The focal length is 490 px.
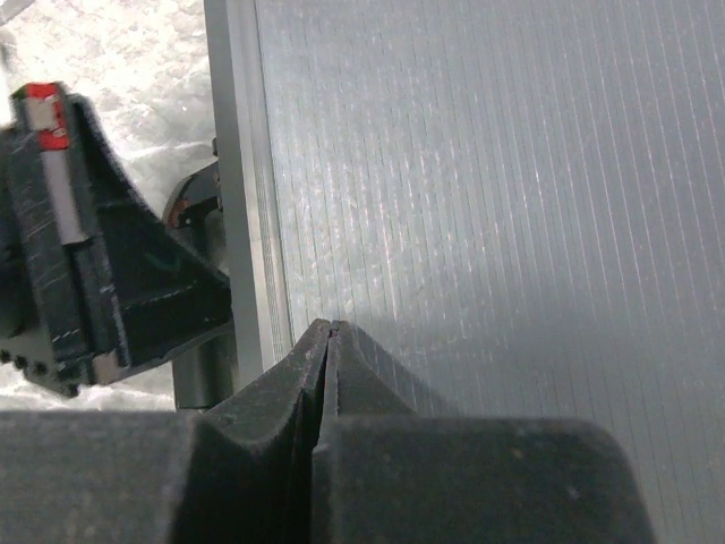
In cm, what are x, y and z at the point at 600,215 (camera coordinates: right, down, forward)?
(7.0, -1.6, 14.6)

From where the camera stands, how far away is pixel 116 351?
0.165 m

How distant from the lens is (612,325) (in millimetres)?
141

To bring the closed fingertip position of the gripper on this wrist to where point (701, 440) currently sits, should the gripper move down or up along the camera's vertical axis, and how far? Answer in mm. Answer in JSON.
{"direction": "down", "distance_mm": 28}

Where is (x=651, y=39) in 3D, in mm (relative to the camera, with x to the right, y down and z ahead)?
(89, -71, 152)

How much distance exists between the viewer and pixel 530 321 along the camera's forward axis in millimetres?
145

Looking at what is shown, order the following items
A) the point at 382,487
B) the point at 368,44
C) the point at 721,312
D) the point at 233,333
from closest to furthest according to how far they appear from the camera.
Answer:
the point at 382,487 → the point at 721,312 → the point at 368,44 → the point at 233,333

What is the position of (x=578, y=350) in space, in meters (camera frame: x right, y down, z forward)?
(0.062, 0.022, 0.142)

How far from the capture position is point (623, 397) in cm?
13.8

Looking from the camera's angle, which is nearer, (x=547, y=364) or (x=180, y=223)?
(x=547, y=364)

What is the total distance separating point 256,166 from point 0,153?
7.4 centimetres

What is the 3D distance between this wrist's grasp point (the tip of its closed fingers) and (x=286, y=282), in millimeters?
23

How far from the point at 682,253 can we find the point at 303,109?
4.90 inches

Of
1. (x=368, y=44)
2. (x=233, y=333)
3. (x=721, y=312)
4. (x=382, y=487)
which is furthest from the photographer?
(x=233, y=333)

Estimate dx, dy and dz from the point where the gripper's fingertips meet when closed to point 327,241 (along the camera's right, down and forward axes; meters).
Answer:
(-0.001, -0.028, 0.010)

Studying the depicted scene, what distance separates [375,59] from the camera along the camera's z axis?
16.3 centimetres

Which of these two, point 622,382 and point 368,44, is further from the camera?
point 368,44

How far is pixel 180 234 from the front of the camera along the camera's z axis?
9.14 inches

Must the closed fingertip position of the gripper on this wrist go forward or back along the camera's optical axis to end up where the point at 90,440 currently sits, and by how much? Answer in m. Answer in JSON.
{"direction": "back", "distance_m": 0.117}

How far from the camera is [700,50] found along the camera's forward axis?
5.93 inches

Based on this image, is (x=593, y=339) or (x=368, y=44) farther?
(x=368, y=44)

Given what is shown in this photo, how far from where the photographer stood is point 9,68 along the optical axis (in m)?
0.273

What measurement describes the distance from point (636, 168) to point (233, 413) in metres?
0.134

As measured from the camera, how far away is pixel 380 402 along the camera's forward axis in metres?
0.084

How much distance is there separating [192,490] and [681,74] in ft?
0.578

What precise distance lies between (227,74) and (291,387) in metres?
0.128

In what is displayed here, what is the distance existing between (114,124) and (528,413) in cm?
25.4
